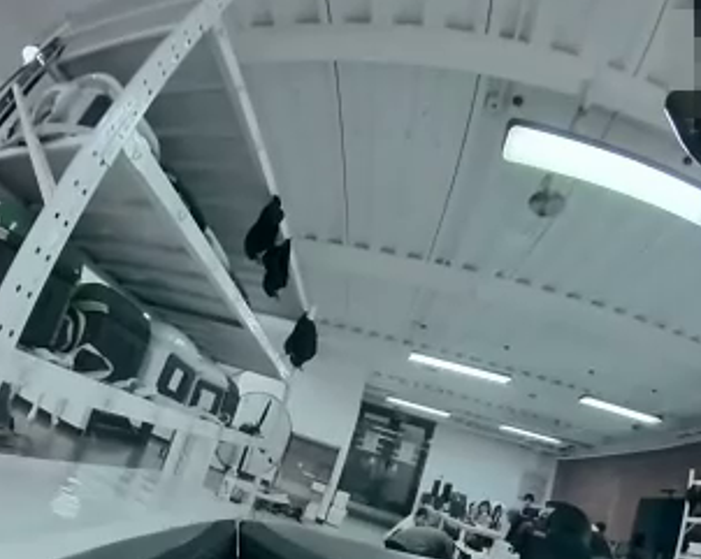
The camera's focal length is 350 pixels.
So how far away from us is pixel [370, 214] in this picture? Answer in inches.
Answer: It's 113.7 inches away.
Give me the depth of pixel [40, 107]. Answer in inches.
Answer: Depth: 21.8 inches.
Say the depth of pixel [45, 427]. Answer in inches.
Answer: Its depth is about 100.5 inches.
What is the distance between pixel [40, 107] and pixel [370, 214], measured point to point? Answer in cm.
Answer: About 246.5 centimetres, straight-line.
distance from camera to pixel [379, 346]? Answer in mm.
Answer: It's roughly 4936 millimetres from the lens.
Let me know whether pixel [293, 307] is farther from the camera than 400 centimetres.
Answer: Nope
